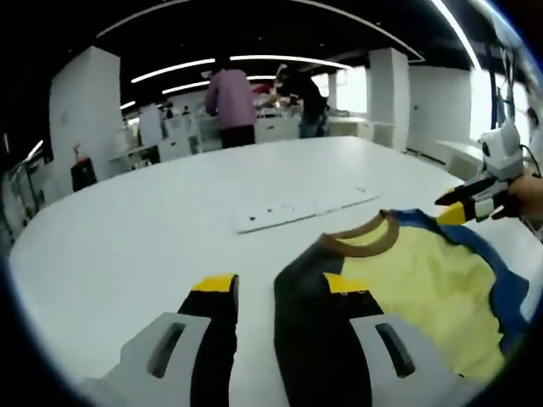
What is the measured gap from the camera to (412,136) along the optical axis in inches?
142.08

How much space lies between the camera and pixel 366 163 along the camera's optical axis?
0.514 meters

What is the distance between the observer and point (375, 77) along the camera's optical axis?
3.214 meters

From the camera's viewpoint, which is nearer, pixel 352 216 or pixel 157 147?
pixel 352 216

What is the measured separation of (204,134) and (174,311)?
6.871 feet

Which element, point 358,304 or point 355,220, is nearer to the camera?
point 358,304

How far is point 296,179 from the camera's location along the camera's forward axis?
0.413 meters

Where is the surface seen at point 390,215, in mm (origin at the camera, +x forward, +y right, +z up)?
(254, 182, -27)

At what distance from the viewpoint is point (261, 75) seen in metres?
5.020

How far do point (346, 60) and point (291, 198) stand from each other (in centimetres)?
593.5

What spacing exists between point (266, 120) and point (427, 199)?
2.080 meters

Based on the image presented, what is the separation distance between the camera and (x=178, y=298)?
0.150m

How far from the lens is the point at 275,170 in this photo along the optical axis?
1.554 feet

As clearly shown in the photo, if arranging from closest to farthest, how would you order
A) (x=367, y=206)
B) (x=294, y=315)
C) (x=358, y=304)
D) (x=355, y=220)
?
(x=358, y=304) → (x=294, y=315) → (x=355, y=220) → (x=367, y=206)

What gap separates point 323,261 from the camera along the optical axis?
0.192 metres

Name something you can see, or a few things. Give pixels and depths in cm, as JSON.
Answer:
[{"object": "white table", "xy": [127, 229], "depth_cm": 25.5}, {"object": "garment", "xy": [416, 280], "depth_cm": 14.3}]

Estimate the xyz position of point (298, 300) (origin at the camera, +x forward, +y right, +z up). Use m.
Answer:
(0.149, 0.018, -0.094)

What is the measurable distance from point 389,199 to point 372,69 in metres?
4.811
